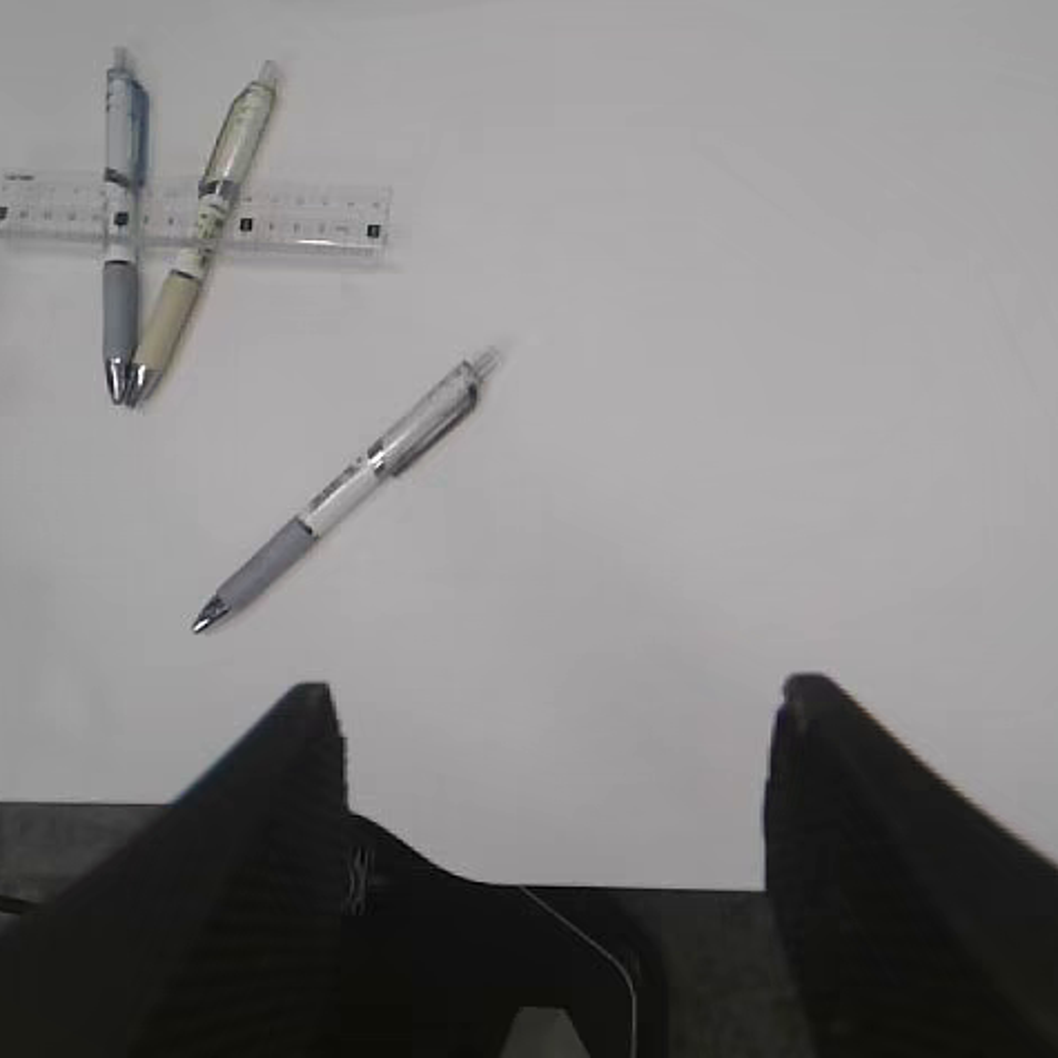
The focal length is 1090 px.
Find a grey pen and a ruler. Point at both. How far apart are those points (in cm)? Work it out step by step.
Grey pen: pixel (453, 399), depth ≈ 39.9 cm
Ruler: pixel (36, 206), depth ≈ 43.1 cm
Offset across the image ≈ 18.3 cm
Depth offset = 43.1 - 39.9 = 3.2 cm
Total distance = √(offset across the image² + depth offset²) = √(18.3² + 3.2²) = 18.6 cm
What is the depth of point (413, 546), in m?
0.400
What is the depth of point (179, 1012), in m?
0.070
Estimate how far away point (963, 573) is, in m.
0.379
